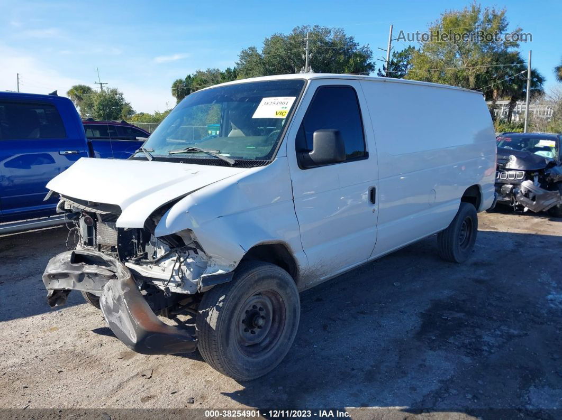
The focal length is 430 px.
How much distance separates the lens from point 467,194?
6.06m

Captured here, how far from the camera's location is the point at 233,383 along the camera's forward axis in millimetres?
3305

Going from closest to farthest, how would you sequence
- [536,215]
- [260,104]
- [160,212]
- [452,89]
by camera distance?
[160,212]
[260,104]
[452,89]
[536,215]

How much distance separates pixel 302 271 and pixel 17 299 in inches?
131

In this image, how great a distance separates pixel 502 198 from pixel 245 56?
41.6m

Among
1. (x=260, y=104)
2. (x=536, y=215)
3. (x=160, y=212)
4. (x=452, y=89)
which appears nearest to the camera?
(x=160, y=212)

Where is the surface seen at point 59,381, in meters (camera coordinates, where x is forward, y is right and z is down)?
(3.31, -1.70, 1.32)

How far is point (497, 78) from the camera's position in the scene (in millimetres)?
40406

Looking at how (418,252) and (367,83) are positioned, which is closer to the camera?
(367,83)

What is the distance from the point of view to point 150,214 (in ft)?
8.63

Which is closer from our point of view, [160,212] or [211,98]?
[160,212]

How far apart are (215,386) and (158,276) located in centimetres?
103

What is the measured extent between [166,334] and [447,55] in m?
43.2

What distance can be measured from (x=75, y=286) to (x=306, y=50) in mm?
39351

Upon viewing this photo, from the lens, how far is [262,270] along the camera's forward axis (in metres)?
3.14

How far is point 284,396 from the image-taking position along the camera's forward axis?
3.15 meters

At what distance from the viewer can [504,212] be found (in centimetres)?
1029

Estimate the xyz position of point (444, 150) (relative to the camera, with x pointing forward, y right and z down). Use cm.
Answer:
(526, 200, -72)

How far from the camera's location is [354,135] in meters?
4.04

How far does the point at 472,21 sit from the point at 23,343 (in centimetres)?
4433

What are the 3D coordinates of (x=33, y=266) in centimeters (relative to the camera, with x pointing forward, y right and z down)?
(578, -332, 76)

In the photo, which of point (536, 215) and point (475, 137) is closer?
point (475, 137)

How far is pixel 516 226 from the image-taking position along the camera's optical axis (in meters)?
8.77
